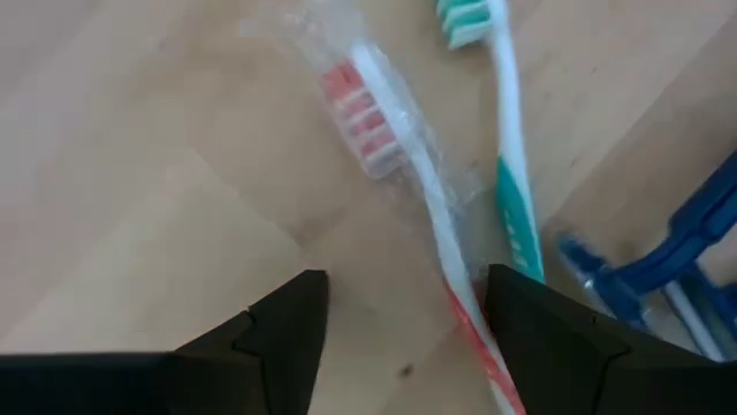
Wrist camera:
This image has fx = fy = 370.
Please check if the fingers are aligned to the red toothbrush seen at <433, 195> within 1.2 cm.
no
